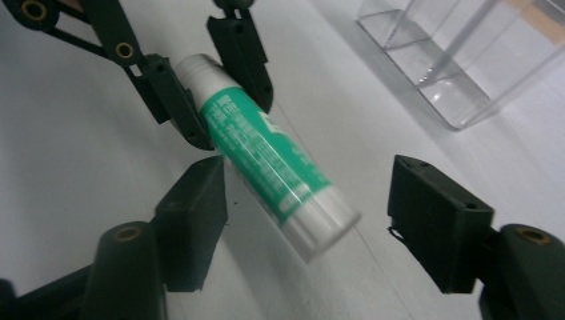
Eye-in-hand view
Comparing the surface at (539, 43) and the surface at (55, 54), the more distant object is the surface at (55, 54).
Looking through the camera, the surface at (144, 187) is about 5.8 inches away.
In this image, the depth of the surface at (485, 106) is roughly 7.8 inches.
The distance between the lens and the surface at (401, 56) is 9.1 inches.
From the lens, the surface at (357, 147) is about 7.2 inches away.
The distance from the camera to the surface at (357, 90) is 8.2 inches.
